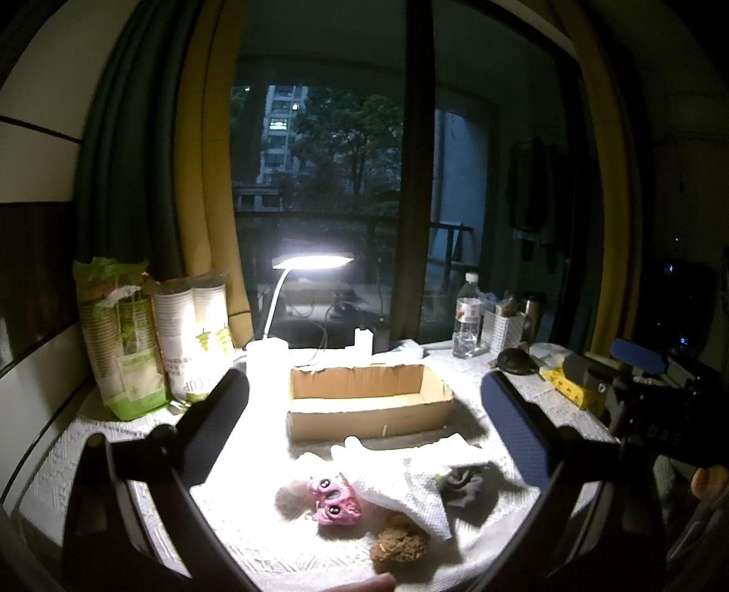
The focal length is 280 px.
From the look of it, the pink plush toy at (336, 499) is 252 millimeters from the camera.
The open cardboard box at (369, 401) appears at a camera distance of 504 millimeters.
The camera depth at point (464, 293) is 679 millimeters.
The 3D distance between the pink plush toy at (336, 499) and the open cardboard box at (369, 401) comes to 257 millimeters.
Straight-line distance, point (464, 293) to point (446, 209): 302 millimeters.
Out of point (515, 352) and point (446, 209), closest to the camera is point (515, 352).
The camera is separated from point (228, 192) by 515 millimeters.
